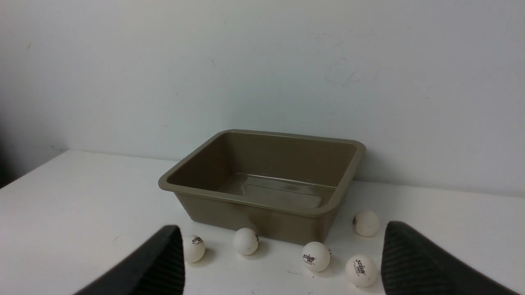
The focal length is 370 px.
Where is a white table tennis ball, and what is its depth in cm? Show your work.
Pixel: (316, 253)
Edges: (316, 241), (316, 271)
Size in the image = 271 - 241 = 30 px
True size ~ 4.0 cm
Distance from the camera = focal length * true size / size in the image = 370 * 4.0 / 30 = 49.3 cm
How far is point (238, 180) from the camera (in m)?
0.765
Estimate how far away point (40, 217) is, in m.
0.731
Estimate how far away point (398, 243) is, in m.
0.104
